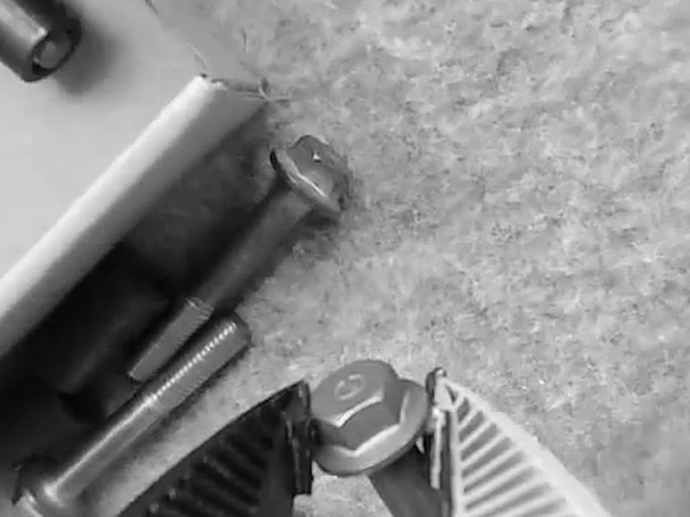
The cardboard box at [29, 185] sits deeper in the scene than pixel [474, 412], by 6 cm.
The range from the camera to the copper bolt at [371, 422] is 12 cm.
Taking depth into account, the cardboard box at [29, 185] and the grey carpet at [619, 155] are 14 cm apart.
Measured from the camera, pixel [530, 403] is 18 cm away.
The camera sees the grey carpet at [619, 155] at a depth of 17 cm.
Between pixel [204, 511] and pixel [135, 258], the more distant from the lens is pixel [135, 258].
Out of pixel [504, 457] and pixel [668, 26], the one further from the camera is pixel [668, 26].
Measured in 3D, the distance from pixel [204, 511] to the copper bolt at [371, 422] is 3 cm.
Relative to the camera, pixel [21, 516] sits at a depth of 18 cm.
